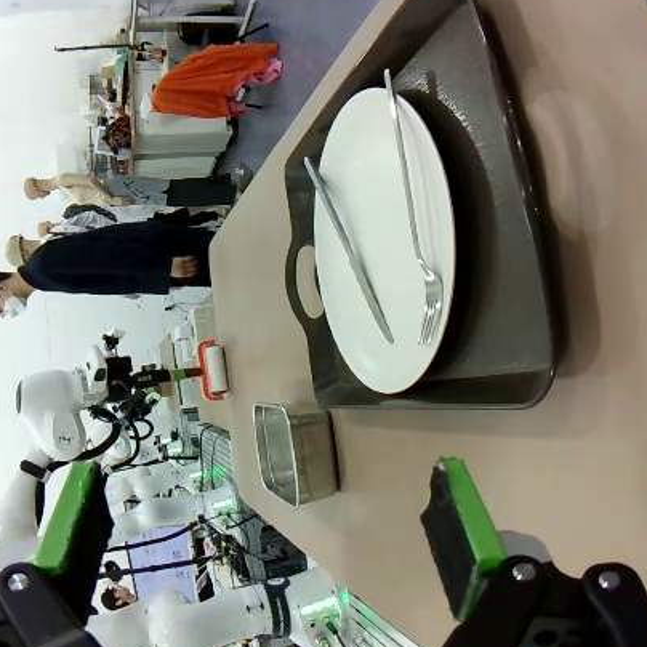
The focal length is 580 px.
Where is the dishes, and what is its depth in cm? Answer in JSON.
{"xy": [381, 239], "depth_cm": 49.2}
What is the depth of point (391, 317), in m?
0.49
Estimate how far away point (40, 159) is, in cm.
429.0
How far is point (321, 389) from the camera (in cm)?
64.8
